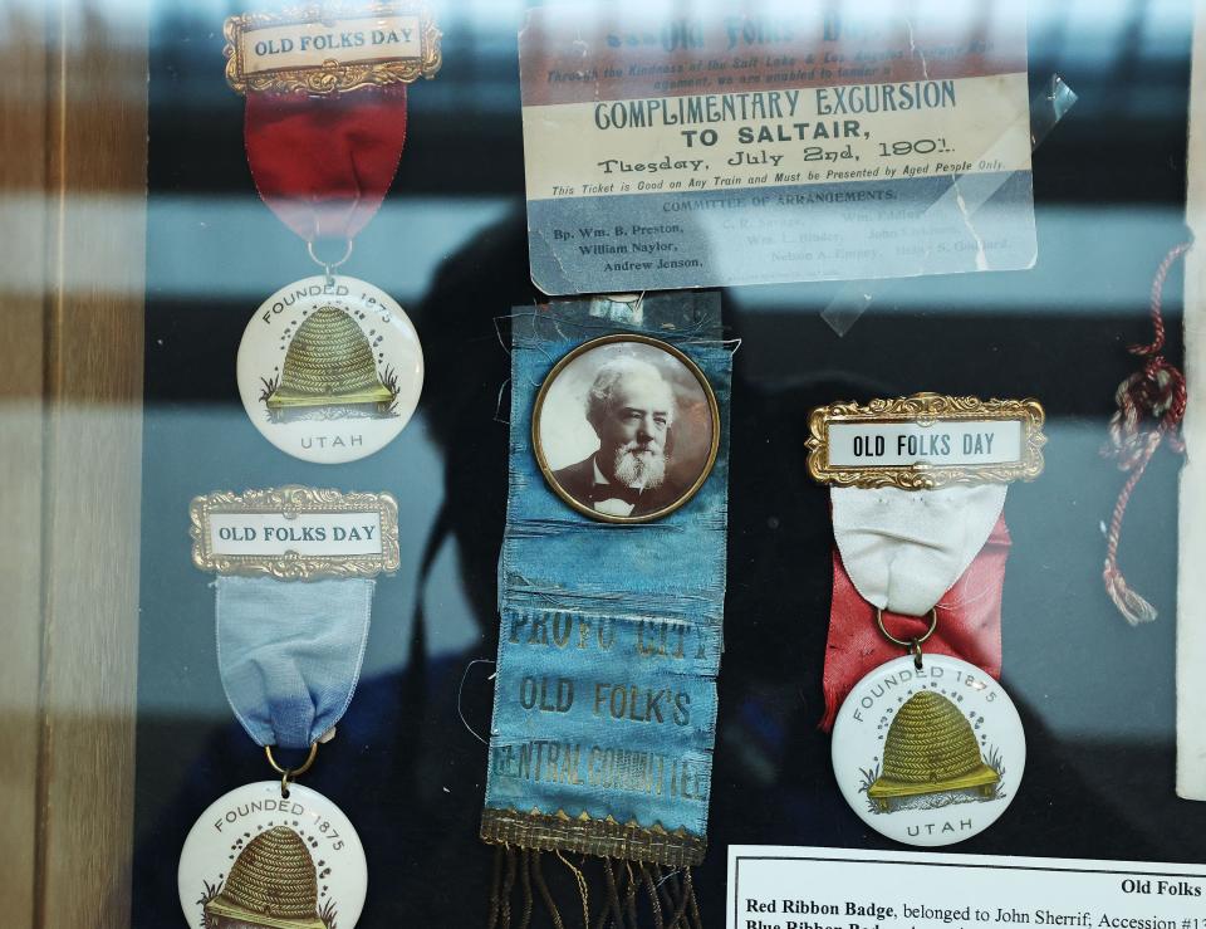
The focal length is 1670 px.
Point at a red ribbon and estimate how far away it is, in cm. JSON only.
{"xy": [949, 637], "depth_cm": 38.7}
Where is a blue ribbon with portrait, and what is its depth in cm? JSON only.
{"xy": [607, 625], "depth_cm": 38.8}
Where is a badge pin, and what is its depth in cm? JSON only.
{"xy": [928, 749], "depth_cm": 38.3}
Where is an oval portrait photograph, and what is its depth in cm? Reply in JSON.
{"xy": [624, 428], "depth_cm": 38.6}
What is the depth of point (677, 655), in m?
0.387
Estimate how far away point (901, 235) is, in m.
0.385
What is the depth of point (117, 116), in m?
0.390
